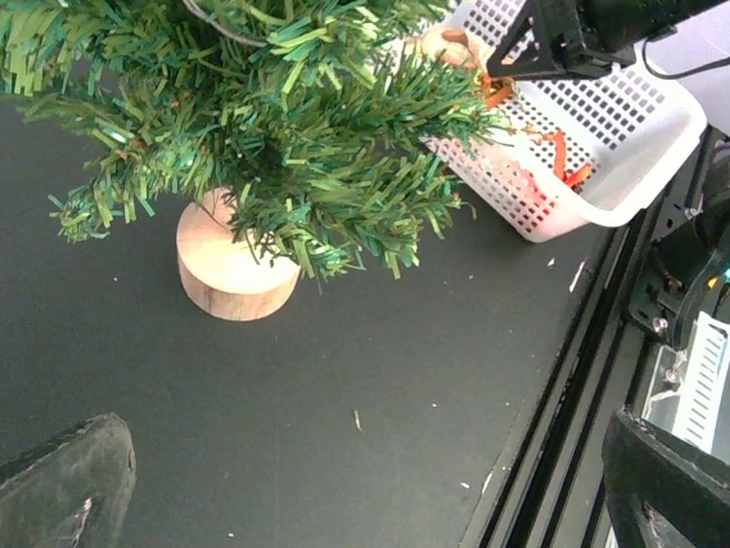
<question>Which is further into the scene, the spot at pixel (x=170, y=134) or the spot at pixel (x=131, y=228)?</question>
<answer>spot at pixel (x=131, y=228)</answer>
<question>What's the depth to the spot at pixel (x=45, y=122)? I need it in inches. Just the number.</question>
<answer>17.0</answer>
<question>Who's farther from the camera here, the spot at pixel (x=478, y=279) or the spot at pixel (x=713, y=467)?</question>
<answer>spot at pixel (x=478, y=279)</answer>
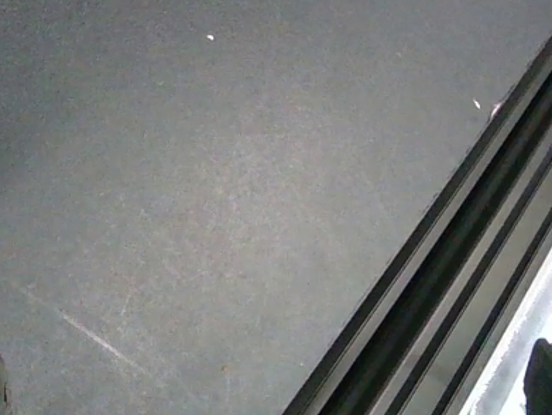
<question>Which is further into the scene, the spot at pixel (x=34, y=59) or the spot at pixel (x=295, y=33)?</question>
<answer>spot at pixel (x=295, y=33)</answer>
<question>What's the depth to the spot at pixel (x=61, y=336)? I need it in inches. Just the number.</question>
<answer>7.2</answer>
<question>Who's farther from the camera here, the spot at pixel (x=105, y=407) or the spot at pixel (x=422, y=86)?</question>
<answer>spot at pixel (x=422, y=86)</answer>
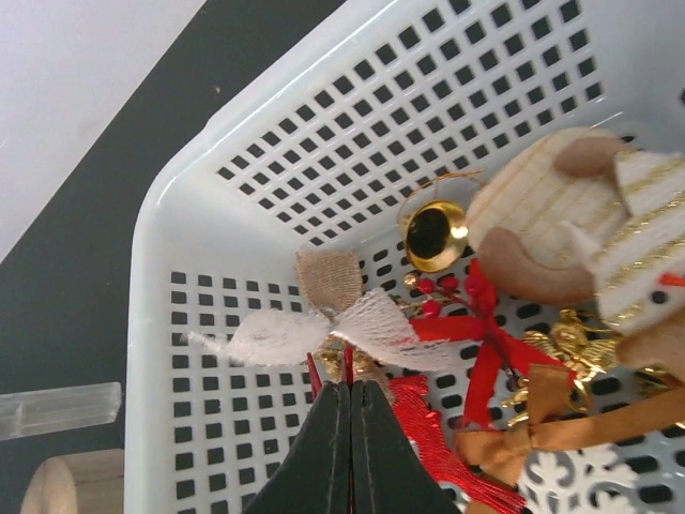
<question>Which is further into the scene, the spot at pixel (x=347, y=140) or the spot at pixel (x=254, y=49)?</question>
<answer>spot at pixel (x=254, y=49)</answer>
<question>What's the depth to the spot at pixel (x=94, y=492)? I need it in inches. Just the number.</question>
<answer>11.6</answer>
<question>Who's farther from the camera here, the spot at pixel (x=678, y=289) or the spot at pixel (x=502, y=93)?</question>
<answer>spot at pixel (x=502, y=93)</answer>
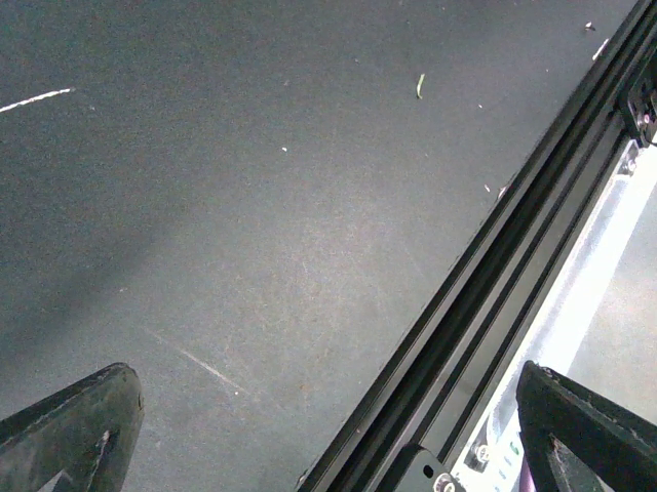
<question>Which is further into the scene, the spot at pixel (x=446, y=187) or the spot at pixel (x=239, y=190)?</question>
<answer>spot at pixel (x=446, y=187)</answer>
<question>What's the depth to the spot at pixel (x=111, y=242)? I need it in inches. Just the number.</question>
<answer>6.7</answer>
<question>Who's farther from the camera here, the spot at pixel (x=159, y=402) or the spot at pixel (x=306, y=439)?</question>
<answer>spot at pixel (x=306, y=439)</answer>
